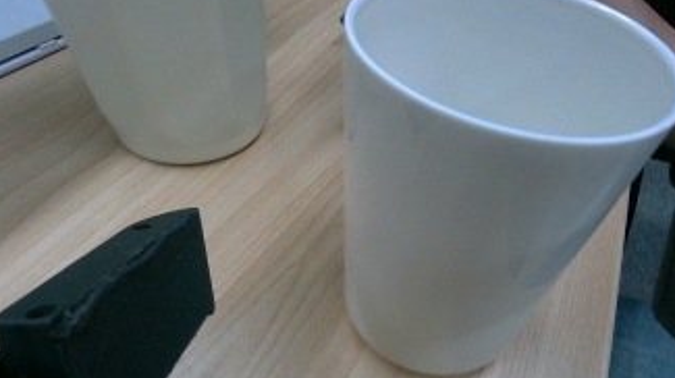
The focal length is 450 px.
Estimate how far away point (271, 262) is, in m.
0.18
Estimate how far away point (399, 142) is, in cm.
9.0
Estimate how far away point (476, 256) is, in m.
0.10
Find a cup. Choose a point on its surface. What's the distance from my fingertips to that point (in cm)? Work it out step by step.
Where the fingertips would meet: pixel (441, 243), depth ~ 11.2 cm
Cup: pixel (518, 94), depth ~ 13.6 cm
Forward = object depth - fingertip depth = 13.6 - 11.2 = 2.4 cm
Right of the fingertips ~ 2.5 cm
Down from the fingertips ~ -4.4 cm
Distance = sqrt(forward**2 + right**2 + down**2) = sqrt(2.4**2 + 2.5**2 + (-4.4)**2) = 5.6 cm
